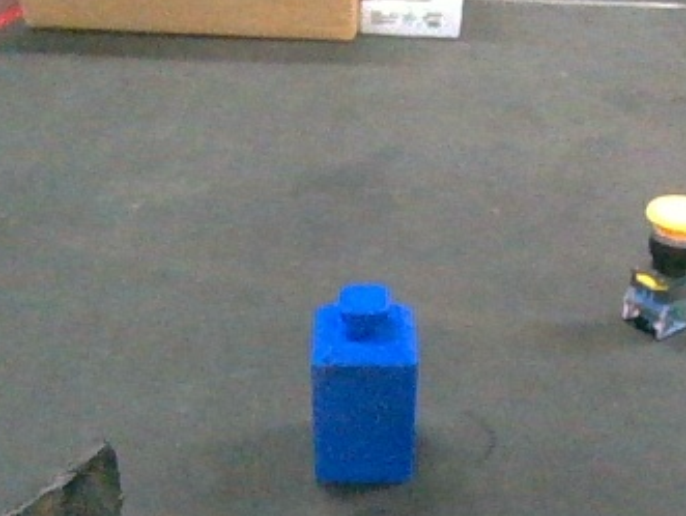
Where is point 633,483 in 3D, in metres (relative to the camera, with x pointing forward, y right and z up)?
(0.391, 0.140, -0.109)

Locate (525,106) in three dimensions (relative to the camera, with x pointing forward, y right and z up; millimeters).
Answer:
(928, 202, 166)

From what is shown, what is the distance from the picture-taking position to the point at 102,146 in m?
0.811

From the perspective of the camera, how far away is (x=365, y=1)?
119.2 centimetres

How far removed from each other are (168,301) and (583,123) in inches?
20.44

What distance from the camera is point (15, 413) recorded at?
0.448 m

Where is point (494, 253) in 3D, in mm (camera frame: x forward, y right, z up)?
(606, 110, 3)

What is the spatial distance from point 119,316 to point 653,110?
2.126 feet

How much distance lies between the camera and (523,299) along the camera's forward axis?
1.792 ft

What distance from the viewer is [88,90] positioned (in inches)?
38.04

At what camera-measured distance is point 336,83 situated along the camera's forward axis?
0.991 meters

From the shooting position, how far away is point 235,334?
0.513m

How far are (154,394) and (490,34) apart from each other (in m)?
0.914

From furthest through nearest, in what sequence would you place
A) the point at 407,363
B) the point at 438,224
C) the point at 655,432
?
the point at 438,224, the point at 655,432, the point at 407,363

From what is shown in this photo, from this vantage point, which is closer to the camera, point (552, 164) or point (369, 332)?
point (369, 332)

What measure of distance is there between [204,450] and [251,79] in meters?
0.662

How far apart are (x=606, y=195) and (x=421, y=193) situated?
0.157m

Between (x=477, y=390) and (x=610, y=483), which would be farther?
(x=477, y=390)

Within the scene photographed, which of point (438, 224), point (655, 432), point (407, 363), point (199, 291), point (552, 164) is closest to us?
point (407, 363)

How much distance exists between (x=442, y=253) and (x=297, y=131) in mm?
290

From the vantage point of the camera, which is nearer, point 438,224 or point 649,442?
point 649,442

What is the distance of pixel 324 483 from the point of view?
1.293 ft

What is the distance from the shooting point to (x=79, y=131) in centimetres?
84.7
